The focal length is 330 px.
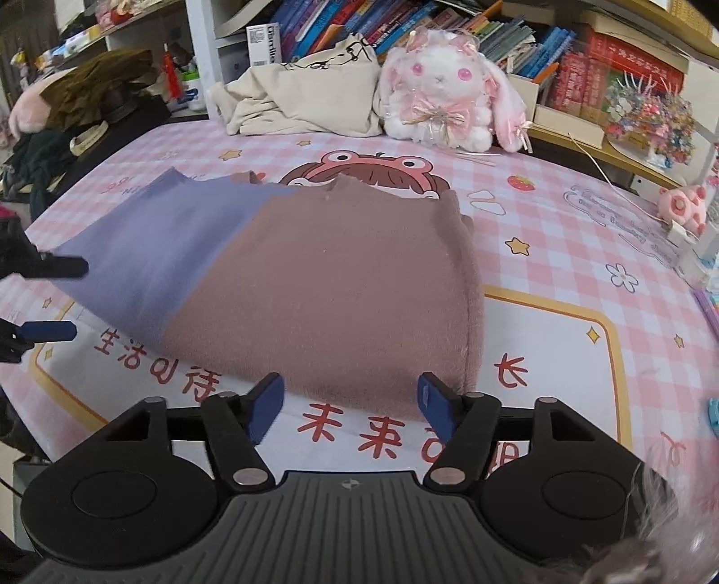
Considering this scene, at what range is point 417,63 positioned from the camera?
1.169ft

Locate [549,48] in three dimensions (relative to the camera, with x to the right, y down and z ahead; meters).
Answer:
(0.328, -0.406, 0.352)

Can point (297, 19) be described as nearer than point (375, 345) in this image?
No

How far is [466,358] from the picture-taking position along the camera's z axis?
169mm

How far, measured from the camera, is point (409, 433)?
0.602 feet

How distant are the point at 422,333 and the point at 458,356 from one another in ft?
0.077

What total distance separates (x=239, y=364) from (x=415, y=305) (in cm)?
10.5

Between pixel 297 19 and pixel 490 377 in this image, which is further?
pixel 297 19

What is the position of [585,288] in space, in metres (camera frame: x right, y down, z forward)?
(0.219, -0.009, 0.251)

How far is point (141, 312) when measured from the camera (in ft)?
0.652

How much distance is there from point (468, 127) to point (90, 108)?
0.746 meters

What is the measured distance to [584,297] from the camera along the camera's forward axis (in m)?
0.245

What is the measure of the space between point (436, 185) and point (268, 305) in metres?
0.260

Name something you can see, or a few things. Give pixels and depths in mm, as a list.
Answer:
- pink checked mat (562, 252): 284 mm

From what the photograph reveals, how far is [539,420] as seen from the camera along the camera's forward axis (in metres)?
0.072

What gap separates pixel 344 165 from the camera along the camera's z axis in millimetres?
397

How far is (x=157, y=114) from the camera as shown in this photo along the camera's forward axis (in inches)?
24.32

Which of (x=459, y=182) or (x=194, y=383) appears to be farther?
(x=459, y=182)
